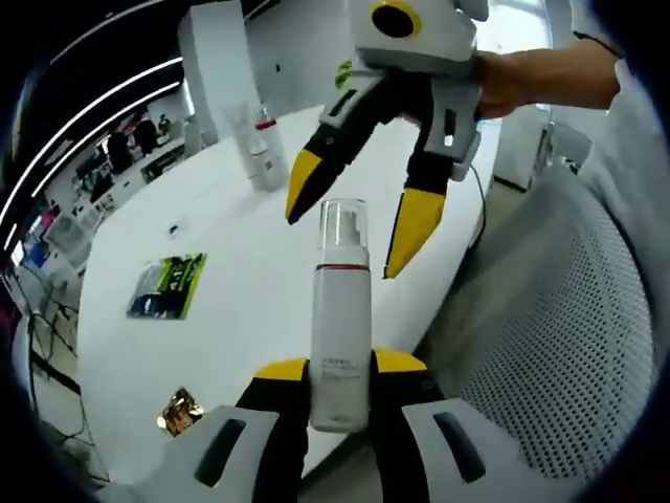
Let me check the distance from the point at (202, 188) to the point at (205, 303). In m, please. ~0.400 m
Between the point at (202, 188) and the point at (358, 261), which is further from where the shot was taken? the point at (202, 188)
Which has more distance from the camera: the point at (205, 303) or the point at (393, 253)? the point at (205, 303)
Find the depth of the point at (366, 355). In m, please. ~0.091 m
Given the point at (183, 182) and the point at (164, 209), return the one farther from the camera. the point at (183, 182)
